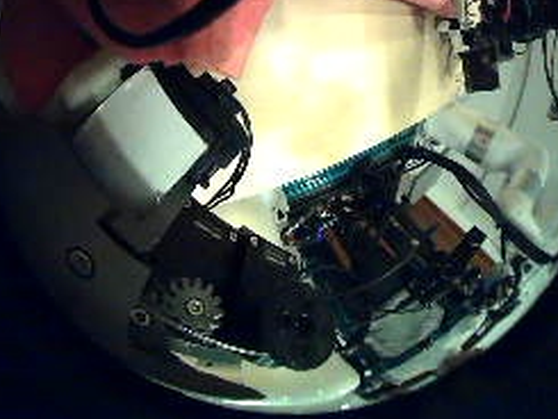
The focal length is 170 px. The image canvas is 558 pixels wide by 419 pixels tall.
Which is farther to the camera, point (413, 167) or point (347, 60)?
point (413, 167)

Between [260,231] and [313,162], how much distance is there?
0.10m

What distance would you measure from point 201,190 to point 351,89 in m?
0.20

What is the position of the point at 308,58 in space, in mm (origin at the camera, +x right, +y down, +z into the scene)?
(24, -116, 99)

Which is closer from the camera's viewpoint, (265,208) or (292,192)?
(265,208)

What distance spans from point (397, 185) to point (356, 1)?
46.6 centimetres

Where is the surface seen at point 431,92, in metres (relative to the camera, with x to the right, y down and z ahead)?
(0.250, -0.144, 0.171)

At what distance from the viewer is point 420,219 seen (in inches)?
51.47

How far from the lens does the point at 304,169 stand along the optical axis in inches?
8.15

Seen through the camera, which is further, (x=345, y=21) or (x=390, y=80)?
(x=390, y=80)

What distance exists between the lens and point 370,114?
6.62 inches

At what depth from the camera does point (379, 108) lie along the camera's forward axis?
0.16 meters

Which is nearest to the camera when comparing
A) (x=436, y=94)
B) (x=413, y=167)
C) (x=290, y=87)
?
(x=290, y=87)

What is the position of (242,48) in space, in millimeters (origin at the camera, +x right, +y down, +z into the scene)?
(-28, -96, 76)

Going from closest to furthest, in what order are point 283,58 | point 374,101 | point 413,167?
point 283,58
point 374,101
point 413,167

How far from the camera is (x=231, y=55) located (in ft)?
0.26

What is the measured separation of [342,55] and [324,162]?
129 millimetres

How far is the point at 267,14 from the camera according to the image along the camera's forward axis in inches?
2.56

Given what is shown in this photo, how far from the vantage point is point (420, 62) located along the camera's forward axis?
123mm

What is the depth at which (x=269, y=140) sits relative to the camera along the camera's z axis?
160 mm

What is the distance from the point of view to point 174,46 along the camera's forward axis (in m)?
0.07

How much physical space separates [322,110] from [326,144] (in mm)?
47

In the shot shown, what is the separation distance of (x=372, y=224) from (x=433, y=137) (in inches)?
16.11
